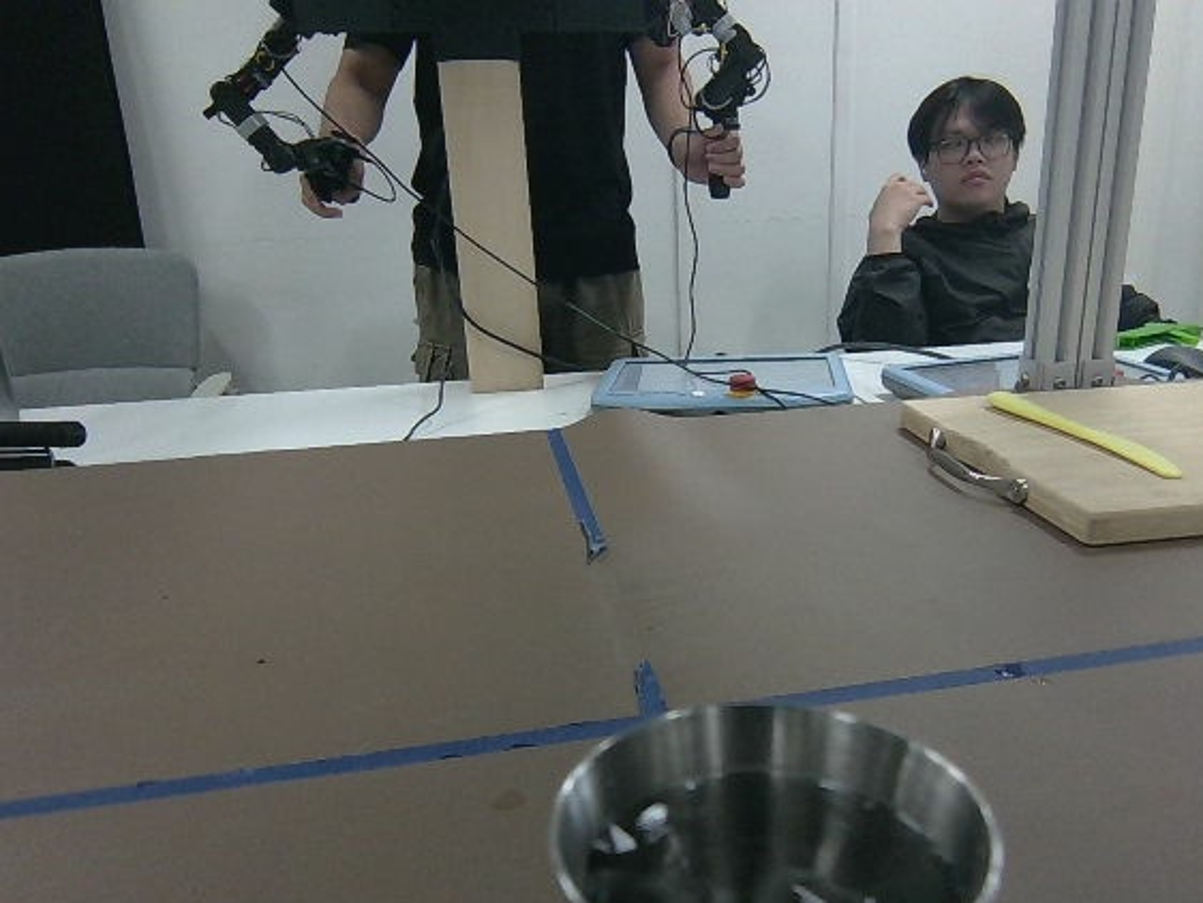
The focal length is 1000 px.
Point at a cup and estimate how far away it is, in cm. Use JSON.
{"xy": [767, 865], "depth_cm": 22.2}
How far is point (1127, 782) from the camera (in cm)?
30.9
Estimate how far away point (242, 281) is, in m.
2.39
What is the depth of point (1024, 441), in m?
0.59
